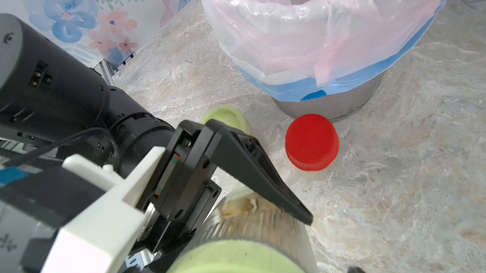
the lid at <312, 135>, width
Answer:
69 millimeters.
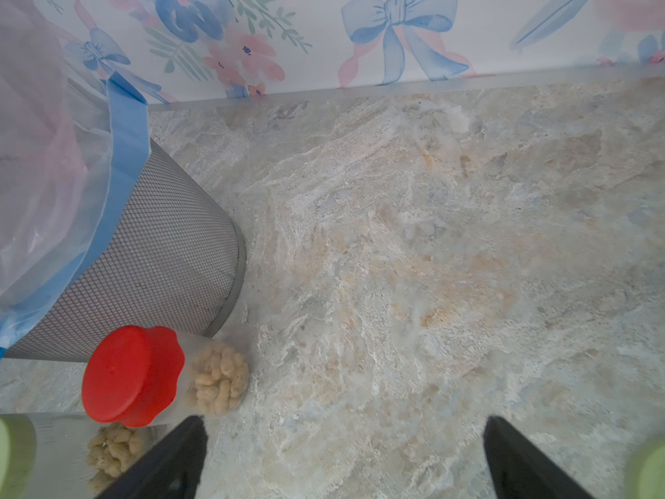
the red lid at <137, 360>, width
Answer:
69 millimeters.
